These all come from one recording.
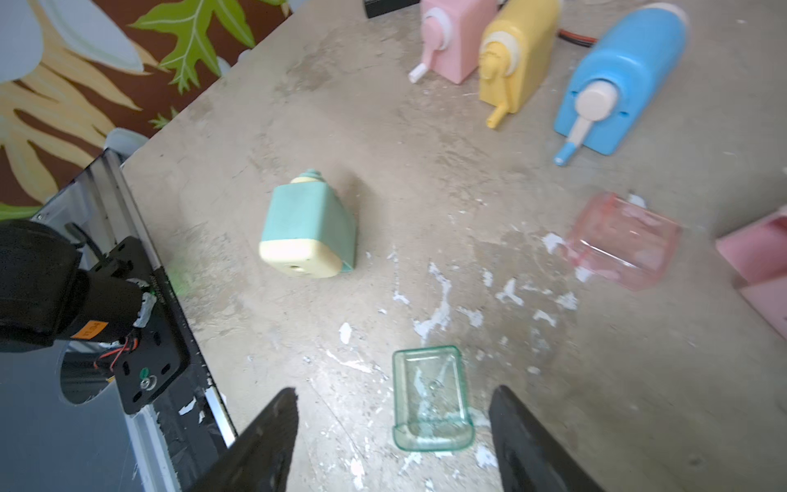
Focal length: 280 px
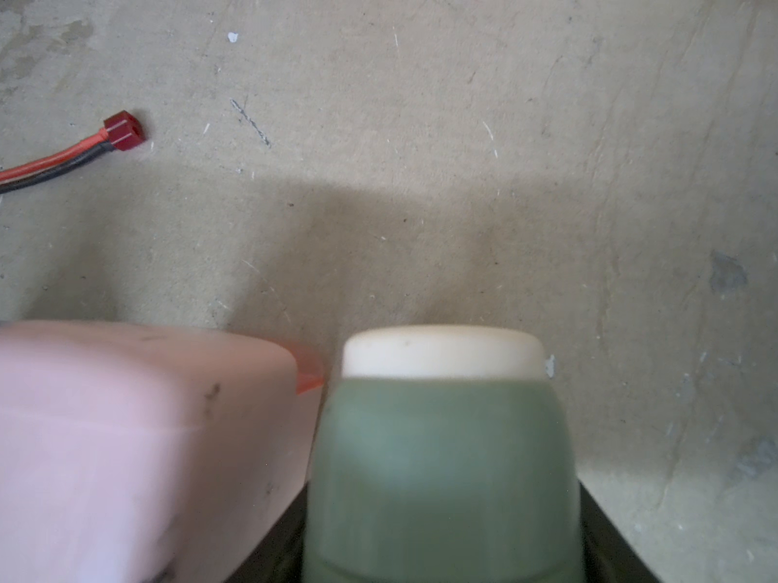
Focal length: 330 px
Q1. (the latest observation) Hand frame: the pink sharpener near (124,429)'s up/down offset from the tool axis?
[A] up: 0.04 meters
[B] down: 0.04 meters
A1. [A]

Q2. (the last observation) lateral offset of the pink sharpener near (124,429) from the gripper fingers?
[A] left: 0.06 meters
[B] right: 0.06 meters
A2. [A]

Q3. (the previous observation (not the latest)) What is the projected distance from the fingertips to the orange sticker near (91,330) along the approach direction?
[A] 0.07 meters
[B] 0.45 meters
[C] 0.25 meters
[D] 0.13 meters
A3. [D]

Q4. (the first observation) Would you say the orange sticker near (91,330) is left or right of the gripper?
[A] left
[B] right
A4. [A]

